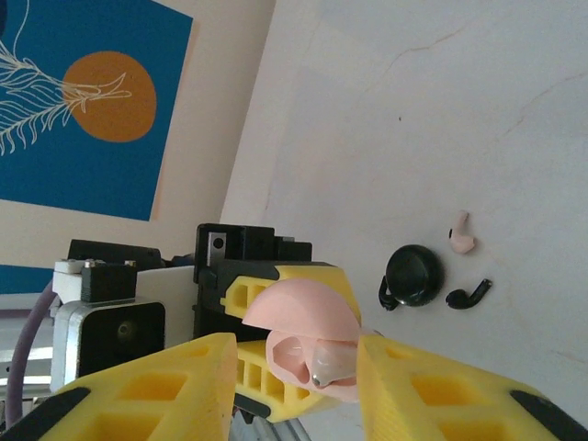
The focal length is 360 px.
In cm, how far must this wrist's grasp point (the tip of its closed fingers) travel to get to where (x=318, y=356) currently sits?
2.2

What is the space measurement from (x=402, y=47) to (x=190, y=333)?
0.333 meters

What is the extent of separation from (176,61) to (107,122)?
0.585ft

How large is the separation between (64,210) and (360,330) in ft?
2.368

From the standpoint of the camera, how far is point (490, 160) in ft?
0.863

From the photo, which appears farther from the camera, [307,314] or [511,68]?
[511,68]

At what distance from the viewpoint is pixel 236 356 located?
0.093 m

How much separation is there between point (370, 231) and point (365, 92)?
6.31 inches

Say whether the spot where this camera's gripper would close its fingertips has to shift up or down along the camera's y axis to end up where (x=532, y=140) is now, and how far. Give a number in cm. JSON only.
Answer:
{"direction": "up", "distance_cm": 8.8}

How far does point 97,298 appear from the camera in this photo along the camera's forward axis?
0.522 ft

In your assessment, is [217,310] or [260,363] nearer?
[260,363]

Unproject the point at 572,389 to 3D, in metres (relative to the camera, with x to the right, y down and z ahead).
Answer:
(0.157, 0.094, 0.200)

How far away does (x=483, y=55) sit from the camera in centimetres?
28.2

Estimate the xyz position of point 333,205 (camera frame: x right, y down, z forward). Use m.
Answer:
(0.048, -0.018, 0.419)

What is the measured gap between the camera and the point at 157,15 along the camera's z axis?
662mm

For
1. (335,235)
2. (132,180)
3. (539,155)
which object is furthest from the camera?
(132,180)

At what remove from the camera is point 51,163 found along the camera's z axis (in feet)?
2.123

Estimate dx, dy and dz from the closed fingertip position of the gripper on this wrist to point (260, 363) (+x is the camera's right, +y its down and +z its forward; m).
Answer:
(-0.015, 0.028, 0.062)

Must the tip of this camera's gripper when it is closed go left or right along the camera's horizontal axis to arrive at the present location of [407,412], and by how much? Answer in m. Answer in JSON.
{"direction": "right", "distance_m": 0.017}

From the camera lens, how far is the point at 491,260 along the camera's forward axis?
250 mm

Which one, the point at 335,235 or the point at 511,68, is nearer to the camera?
the point at 511,68

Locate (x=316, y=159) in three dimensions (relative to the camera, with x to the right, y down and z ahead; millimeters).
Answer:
(31, -79, 469)

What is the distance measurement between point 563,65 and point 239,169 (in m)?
0.552

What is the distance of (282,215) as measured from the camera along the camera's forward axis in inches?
20.64

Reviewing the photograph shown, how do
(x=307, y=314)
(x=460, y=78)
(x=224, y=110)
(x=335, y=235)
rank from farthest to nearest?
(x=224, y=110) > (x=335, y=235) > (x=460, y=78) > (x=307, y=314)

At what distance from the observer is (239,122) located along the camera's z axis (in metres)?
0.785

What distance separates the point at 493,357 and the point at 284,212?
13.13 inches
